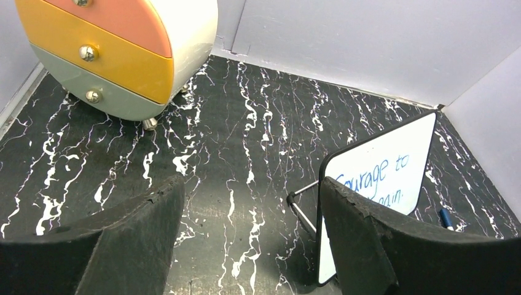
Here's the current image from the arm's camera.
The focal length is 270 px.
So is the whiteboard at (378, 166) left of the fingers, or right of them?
Right.
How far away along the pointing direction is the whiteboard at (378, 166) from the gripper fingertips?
14.2 cm.
